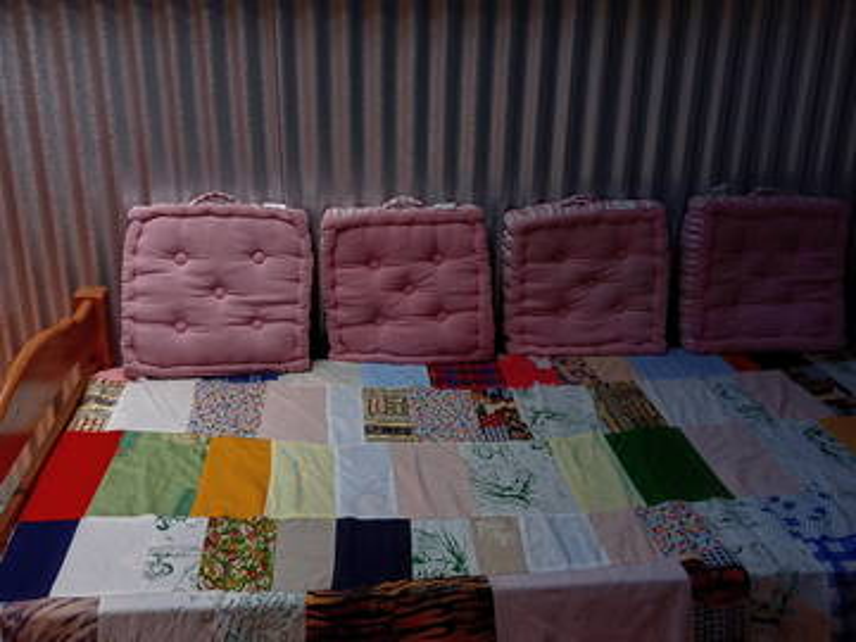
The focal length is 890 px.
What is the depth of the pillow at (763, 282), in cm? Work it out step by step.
Opposite edges: (679, 274), (845, 273)
Actual span ≈ 41.8 cm
Apparent span = √((845 − 679)² + (274 − 273)²) = 166 px
Depth = focal length × actual span ÷ apparent span = 890 × 41.8 ÷ 166 = 224.1 cm
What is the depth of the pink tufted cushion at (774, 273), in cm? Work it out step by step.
Opposite edges: (679, 274), (845, 274)
Actual span ≈ 41.8 cm
Apparent span = 845 − 679 = 166 px
Depth = focal length × actual span ÷ apparent span = 890 × 41.8 ÷ 166 = 224.1 cm
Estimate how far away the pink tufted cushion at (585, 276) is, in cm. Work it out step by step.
Opposite edges: (501, 275), (670, 275)
Actual span ≈ 40.7 cm
Apparent span = 670 − 501 = 169 px
Depth = focal length × actual span ÷ apparent span = 890 × 40.7 ÷ 169 = 214.3 cm
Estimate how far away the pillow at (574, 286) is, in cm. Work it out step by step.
Opposite edges: (501, 275), (670, 275)
Actual span ≈ 40.8 cm
Apparent span = 670 − 501 = 169 px
Depth = focal length × actual span ÷ apparent span = 890 × 40.8 ÷ 169 = 214.9 cm
